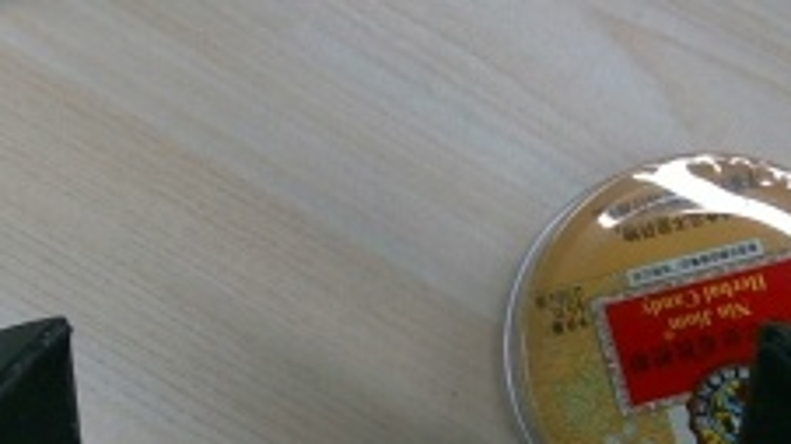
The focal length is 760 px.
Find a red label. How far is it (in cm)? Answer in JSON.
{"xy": [684, 330], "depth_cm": 13.1}
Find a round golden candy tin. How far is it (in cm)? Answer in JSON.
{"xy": [705, 249], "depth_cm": 13.3}
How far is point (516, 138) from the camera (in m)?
0.159
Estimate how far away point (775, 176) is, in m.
0.134
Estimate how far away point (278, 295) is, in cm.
15.5
